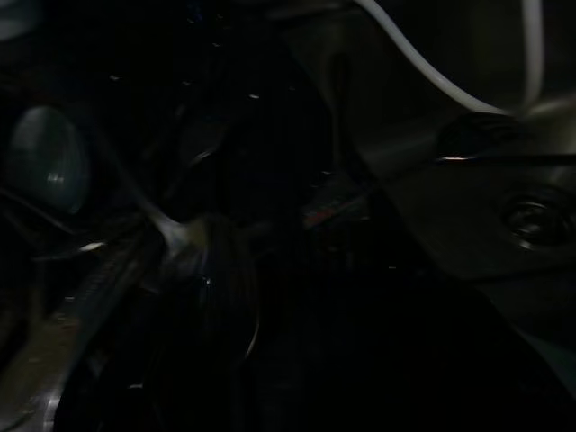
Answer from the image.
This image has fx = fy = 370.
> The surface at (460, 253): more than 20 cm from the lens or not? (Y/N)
Y
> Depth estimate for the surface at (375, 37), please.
37 cm
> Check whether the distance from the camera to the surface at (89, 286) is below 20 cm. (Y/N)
Y
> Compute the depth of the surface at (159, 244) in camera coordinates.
12 cm
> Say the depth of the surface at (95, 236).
12 cm
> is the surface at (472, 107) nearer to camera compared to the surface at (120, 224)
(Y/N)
N
